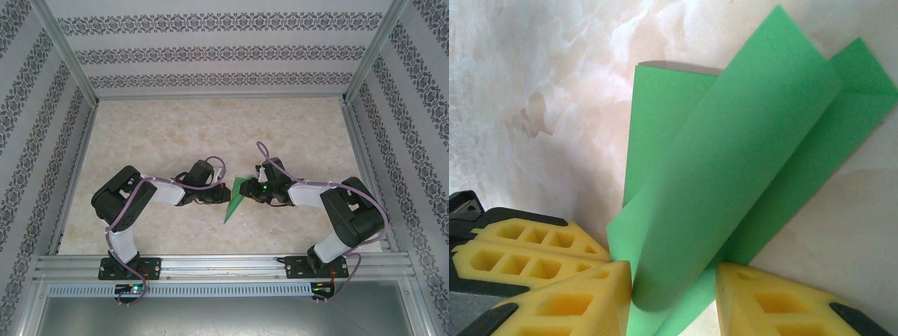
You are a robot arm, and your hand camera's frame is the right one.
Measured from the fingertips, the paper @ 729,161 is 4.7 centimeters away.
